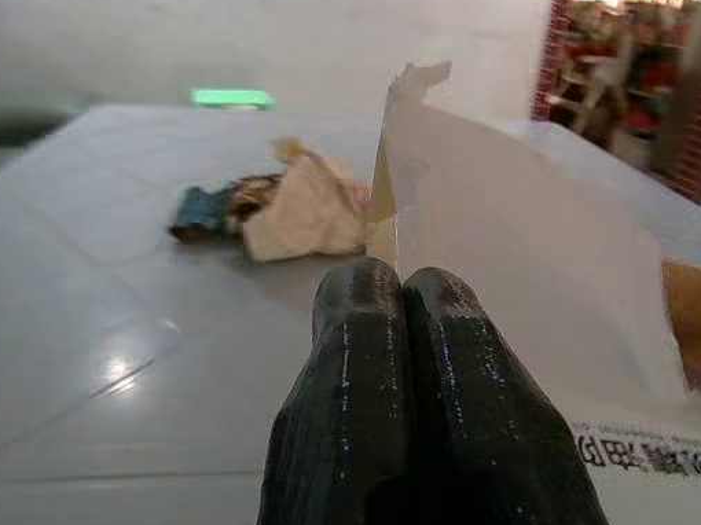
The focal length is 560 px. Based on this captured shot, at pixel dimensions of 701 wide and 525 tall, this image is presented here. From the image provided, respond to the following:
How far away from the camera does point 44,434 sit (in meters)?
0.259

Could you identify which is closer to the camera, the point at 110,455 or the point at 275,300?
the point at 110,455

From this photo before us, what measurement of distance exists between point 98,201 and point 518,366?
526 mm

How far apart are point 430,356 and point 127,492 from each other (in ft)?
0.685

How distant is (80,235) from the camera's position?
1.498 feet

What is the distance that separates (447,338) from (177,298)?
0.328m

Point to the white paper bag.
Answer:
(505, 230)

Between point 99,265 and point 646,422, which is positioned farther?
point 99,265

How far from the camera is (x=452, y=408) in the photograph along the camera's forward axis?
6.3 cm

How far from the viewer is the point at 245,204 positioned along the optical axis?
0.417 m

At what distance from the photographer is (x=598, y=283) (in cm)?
17.3

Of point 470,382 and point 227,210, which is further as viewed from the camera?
point 227,210

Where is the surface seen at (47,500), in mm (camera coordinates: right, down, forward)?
(-121, 95, 227)

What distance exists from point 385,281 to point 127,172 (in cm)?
58.5

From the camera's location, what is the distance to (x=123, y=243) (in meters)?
0.443

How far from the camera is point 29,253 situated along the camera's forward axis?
42.3 cm

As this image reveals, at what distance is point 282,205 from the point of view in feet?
1.299

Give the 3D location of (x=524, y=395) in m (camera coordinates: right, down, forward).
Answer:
(0.020, 0.015, 0.065)
